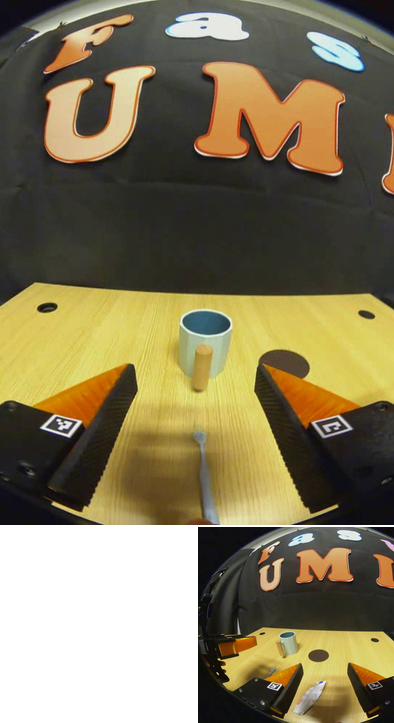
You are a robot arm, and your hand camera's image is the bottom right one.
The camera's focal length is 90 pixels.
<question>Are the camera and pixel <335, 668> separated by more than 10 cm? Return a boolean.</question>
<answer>True</answer>
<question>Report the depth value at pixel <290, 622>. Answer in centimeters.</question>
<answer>Approximately 67.2 cm.</answer>
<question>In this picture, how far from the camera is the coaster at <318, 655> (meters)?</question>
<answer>Approximately 0.322 m.</answer>
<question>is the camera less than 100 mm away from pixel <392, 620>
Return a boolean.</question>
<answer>False</answer>
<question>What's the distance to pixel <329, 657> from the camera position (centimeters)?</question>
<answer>Approximately 29.4 cm.</answer>
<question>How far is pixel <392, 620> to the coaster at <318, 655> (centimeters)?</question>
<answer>Approximately 55.7 cm.</answer>
